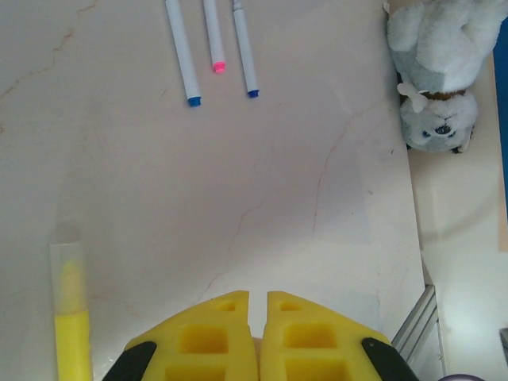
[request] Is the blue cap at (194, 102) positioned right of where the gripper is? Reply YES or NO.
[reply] NO
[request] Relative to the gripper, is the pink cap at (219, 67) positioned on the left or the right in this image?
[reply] left
